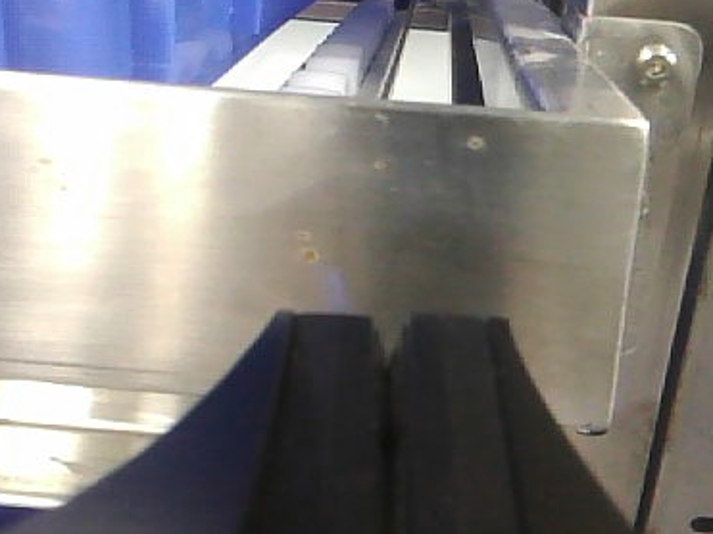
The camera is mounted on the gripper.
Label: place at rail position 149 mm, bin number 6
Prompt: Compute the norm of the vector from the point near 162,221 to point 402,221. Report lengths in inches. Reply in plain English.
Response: Estimated: 2.0 in.

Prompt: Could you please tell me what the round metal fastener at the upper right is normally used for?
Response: It is normally used to hold parts firmly together.

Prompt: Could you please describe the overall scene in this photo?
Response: A broad, shiny metal panel with a few small brownish spots fills most of the view, and dark gripper fingers reach up from the bottom edge. Behind the panel's top edge there are metal rails with white surfaces between them, and something bright blue is at the upper left. A round metal fastener is visible at the upper right.

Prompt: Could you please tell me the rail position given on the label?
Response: The rail position given is 149 mm.

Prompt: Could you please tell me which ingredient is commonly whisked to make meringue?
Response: Egg whites

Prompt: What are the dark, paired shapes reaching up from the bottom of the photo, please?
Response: The gripper's fingers

